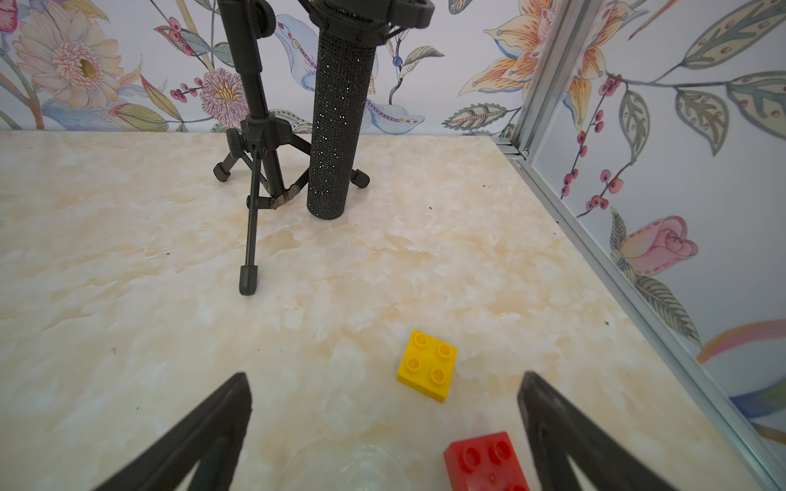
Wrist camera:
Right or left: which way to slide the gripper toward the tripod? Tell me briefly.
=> Measured against the claw, the tripod lies left.
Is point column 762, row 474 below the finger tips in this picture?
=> Yes.
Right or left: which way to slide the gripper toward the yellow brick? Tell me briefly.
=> Measured against the claw, the yellow brick lies right.
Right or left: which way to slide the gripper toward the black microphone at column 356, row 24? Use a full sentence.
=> Measured against the claw, the black microphone at column 356, row 24 lies left.
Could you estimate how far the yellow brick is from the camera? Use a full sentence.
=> In this image, the depth of the yellow brick is roughly 18.1 cm.
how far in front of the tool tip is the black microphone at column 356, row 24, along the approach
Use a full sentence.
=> For the fingertips to be even with the black microphone at column 356, row 24, the arm must advance 13.8 cm.
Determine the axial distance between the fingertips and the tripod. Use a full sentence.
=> Along the gripper's pointing direction, the tripod lies ahead of the fingertips by 16.3 cm.
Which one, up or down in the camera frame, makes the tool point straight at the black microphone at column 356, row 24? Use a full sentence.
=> Pointing the TCP at the black microphone at column 356, row 24 means moving it in the image up.
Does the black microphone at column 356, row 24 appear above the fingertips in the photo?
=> Yes.
